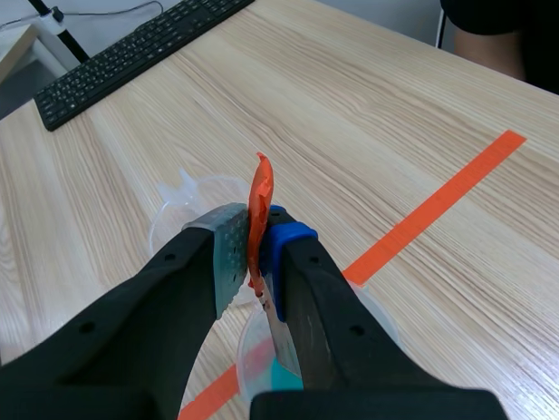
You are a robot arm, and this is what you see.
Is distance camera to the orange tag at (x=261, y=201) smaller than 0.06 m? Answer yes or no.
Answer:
no
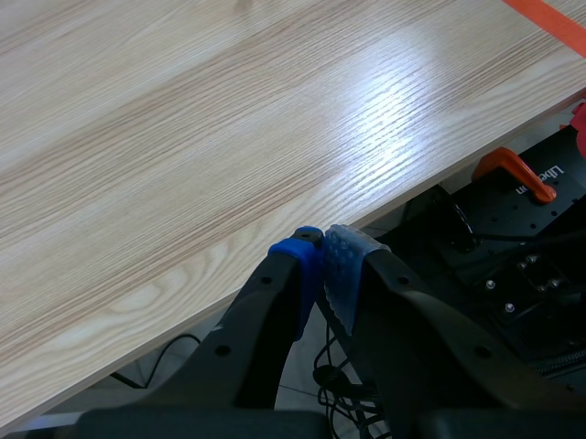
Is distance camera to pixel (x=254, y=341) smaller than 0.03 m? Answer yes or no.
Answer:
no
